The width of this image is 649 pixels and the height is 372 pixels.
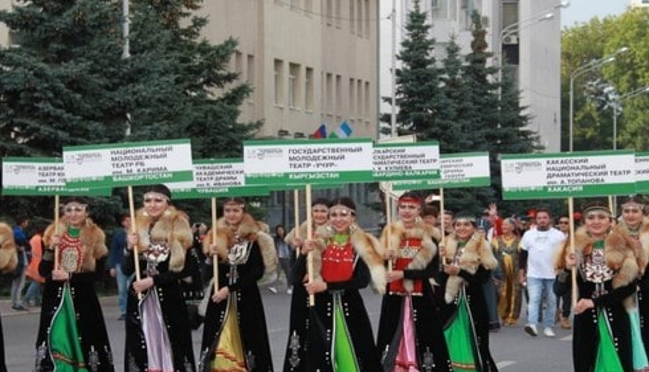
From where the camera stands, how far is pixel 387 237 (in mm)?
16355

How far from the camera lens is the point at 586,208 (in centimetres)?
1381

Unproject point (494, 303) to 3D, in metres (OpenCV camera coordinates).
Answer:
(2.35, 1.63, 29.38)

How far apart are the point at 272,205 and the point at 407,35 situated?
9134 mm

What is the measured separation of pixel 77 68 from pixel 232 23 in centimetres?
2362

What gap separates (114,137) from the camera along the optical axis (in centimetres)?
3666

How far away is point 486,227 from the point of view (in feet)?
119

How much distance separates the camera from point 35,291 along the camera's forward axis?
34009 mm

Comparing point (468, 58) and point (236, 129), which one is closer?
point (236, 129)

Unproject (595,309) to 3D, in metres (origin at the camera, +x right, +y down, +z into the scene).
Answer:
(1.70, 0.77, 13.37)

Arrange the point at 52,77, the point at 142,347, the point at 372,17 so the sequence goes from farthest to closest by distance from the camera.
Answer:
the point at 372,17 → the point at 52,77 → the point at 142,347

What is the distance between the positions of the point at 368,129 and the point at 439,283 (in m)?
59.5

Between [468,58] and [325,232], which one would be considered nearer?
[325,232]

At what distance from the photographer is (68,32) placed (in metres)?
37.2

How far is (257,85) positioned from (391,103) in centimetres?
436

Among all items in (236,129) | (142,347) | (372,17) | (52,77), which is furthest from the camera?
(372,17)

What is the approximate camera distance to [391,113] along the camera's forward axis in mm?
64053

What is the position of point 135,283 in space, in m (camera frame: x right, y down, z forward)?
(-1.27, 0.66, 14.32)

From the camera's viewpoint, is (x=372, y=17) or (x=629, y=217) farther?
(x=372, y=17)

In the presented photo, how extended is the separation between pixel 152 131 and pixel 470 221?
18.0 m

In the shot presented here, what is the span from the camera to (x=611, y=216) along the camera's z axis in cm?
1373

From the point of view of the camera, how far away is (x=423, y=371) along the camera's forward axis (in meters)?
16.5

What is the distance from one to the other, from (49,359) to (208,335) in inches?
49.0
